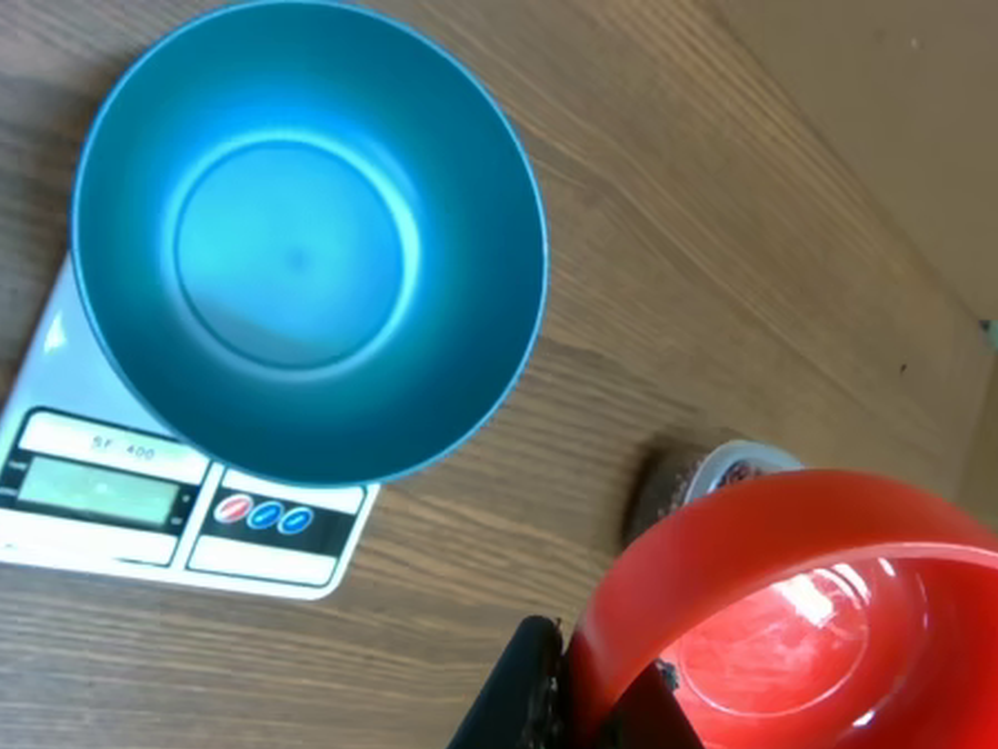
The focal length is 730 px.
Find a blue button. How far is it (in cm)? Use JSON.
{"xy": [298, 518], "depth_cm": 33.7}
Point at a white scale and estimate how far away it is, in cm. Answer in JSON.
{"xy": [101, 498], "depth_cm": 28.5}
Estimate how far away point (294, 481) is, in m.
0.25
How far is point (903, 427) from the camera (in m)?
0.76
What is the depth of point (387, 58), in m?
0.26
